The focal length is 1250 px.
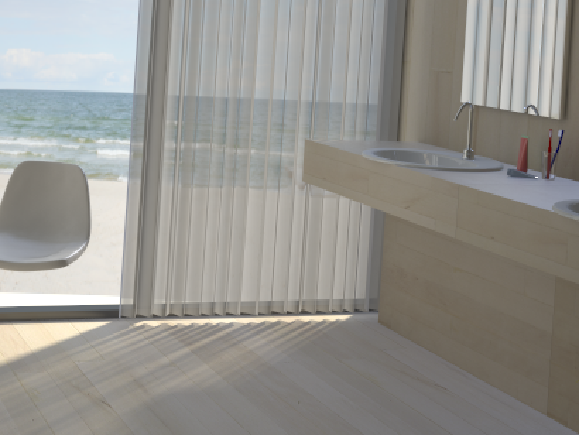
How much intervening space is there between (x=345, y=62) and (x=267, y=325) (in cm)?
114

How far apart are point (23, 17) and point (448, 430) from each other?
457 inches

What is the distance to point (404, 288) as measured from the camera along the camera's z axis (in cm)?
527

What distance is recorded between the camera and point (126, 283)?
201 inches

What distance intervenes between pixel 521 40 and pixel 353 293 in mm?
1406

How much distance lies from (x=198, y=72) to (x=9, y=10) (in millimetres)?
10298

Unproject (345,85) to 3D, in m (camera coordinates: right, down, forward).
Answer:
(0.24, -0.56, 5.29)

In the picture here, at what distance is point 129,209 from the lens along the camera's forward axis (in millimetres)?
5053

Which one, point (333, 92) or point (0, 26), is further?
point (0, 26)

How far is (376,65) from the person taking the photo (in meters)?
5.37

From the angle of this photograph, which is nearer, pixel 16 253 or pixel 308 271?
pixel 16 253

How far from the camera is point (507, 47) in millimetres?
4738

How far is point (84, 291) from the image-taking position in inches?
610

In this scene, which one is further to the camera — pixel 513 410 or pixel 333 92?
pixel 333 92

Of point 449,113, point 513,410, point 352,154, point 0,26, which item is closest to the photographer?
point 513,410

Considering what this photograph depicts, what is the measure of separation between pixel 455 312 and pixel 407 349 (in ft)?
0.95

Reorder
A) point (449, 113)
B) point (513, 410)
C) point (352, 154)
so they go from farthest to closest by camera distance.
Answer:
point (449, 113)
point (352, 154)
point (513, 410)

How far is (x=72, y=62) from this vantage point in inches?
589

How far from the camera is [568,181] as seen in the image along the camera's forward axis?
4403mm

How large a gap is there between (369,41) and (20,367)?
1999 millimetres

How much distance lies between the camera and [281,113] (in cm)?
521

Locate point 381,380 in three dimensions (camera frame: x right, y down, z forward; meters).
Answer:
(0.33, 0.57, 4.65)

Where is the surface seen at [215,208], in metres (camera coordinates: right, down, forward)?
(-0.30, -0.04, 5.18)
